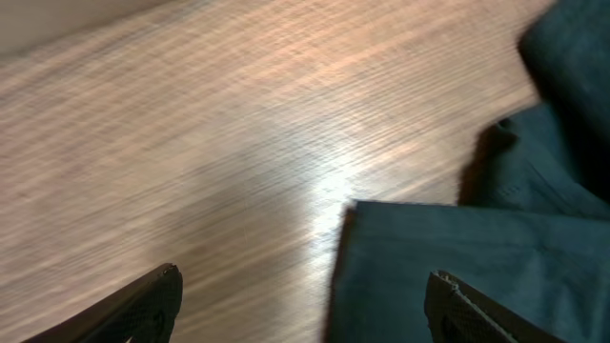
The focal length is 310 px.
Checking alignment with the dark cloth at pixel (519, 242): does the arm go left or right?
right
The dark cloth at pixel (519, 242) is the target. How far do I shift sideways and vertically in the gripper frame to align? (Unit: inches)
right: 4.3, then down: 1.2
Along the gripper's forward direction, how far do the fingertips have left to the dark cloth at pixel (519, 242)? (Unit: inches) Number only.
2.2
